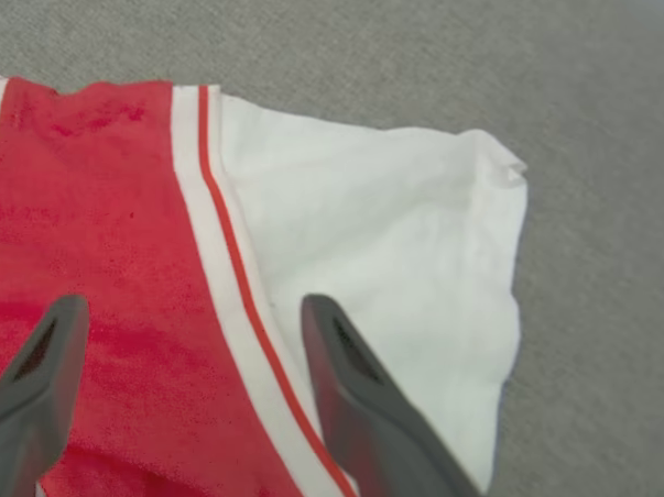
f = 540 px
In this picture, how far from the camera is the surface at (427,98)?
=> 9.4 inches
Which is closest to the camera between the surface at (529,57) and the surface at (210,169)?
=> the surface at (210,169)
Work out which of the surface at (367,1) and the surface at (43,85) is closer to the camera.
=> the surface at (43,85)
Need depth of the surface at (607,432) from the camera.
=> 8.6 inches
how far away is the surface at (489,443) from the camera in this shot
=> 7.6 inches
